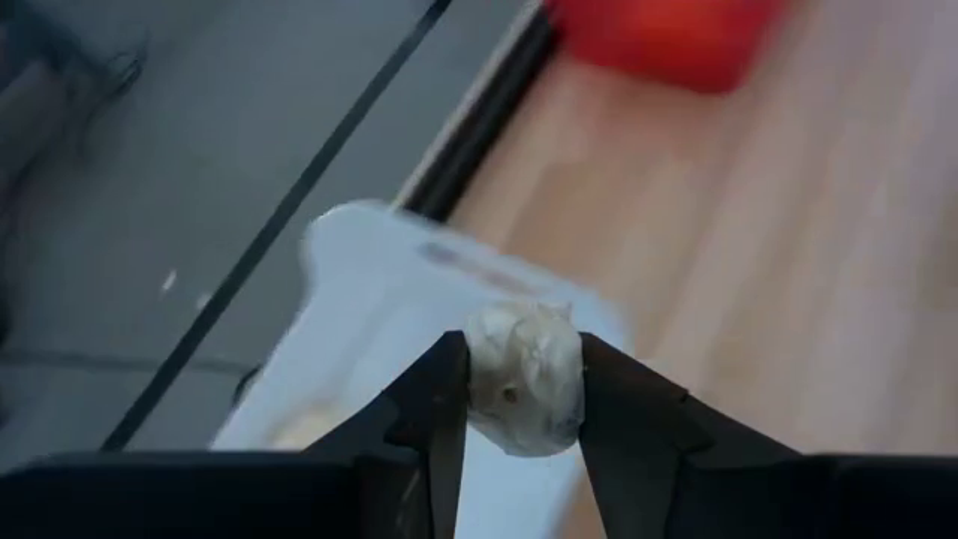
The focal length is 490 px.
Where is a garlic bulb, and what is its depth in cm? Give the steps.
Location: (521, 373)
Edges: (522, 299), (527, 455)
Size in the image = sqrt((527 - 522)**2 + (455 - 299)**2) = 156 px
Actual size ~ 3.1 cm
Depth = focal length * actual size / size in the image = 490 * 3.1 / 156 = 9.7 cm
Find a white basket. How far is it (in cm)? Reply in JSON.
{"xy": [374, 298], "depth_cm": 24.8}
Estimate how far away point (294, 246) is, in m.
1.49
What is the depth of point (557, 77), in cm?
31.0
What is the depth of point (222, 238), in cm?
159.7
